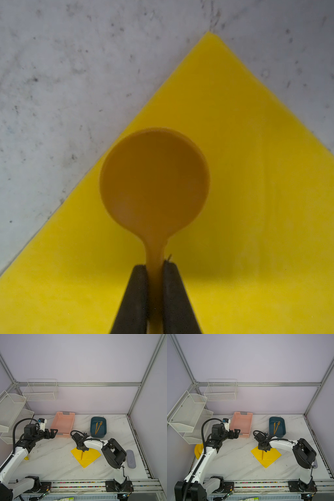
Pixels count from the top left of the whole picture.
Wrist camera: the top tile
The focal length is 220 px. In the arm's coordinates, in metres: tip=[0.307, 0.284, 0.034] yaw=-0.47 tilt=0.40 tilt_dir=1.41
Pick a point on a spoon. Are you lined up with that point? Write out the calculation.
Spoon: at (153, 176)
Going straight down, the gripper lands at: (153, 255)
Gap right in the picture ~ 0.002 m
Gap up in the picture ~ 0.042 m
Picture right, in the arm's axes = (cos(yaw), sin(yaw)) = (cos(-0.47), sin(-0.47)) = (0.892, -0.453)
Picture up, in the arm's axes = (-sin(yaw), cos(yaw)) = (0.453, 0.892)
Move = gap right * picture right + gap up * picture up = 0.002 * (0.892, -0.453) + 0.042 * (0.453, 0.892) = (0.021, 0.037) m
Goal = tip + move = (0.307, 0.284) + (0.021, 0.037) = (0.328, 0.321) m
Distance to move = sqrt(0.021**2 + 0.037**2) = 0.043 m
Lined up (within 0.02 m)? 0.043 >= 0.02, so no
